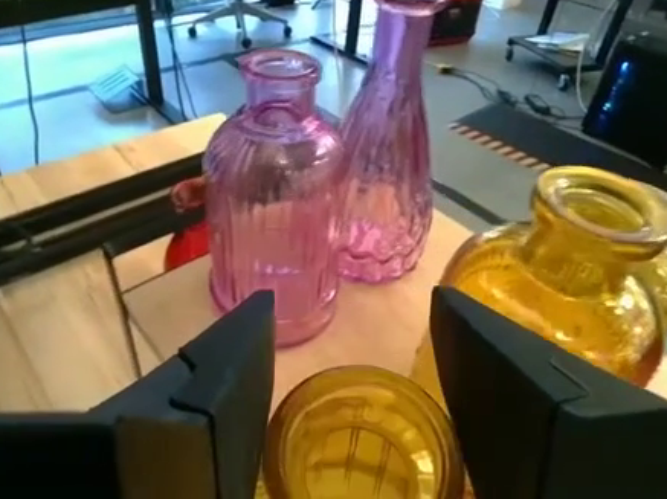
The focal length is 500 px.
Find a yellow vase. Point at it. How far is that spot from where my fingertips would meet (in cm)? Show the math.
Where the fingertips would meet: at (357, 310), depth ≈ 10.9 cm
Yellow vase: at (362, 444), depth ≈ 8.1 cm
Ahead = object depth − fingertip depth = 8.1 − 10.9 = -2.8 cm
Right of the fingertips ≈ -0.2 cm
Down from the fingertips ≈ 1.8 cm
Straight-line distance = √(ahead² + right² + down²) = √((-2.8)² + (-0.2)² + 1.8²) = 3.3 cm
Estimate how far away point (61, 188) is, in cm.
55.9
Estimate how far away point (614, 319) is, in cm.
13.0
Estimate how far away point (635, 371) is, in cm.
13.2
